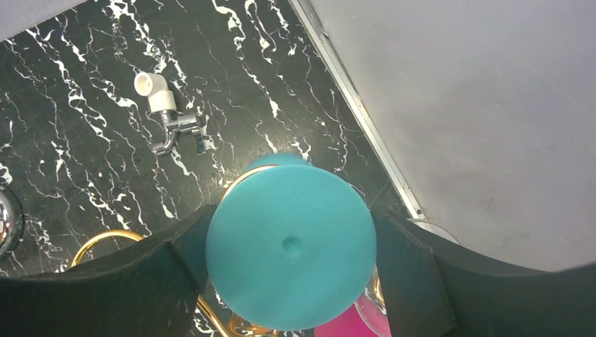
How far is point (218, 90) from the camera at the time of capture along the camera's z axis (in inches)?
19.67

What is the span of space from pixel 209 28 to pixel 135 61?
0.131 metres

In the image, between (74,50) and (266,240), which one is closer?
(266,240)

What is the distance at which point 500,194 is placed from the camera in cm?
30.4

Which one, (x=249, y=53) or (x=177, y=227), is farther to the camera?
(x=249, y=53)

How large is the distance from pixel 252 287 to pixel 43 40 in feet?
1.912

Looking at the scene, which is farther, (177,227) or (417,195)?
(417,195)

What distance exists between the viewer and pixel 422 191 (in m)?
0.501

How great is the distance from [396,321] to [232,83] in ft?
1.519

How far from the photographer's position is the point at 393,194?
1.704ft

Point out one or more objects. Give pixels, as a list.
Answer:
- wine glass (289, 232)

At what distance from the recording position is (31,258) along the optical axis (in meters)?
0.472

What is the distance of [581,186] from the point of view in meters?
0.210

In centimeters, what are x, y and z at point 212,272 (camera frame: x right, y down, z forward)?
(-3.6, 4.2, 12.7)

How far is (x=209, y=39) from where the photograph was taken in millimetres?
500

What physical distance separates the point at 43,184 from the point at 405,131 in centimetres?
56.4

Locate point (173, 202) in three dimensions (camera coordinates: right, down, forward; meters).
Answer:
(-0.201, 0.050, 0.491)

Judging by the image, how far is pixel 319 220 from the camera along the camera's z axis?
12.8 centimetres
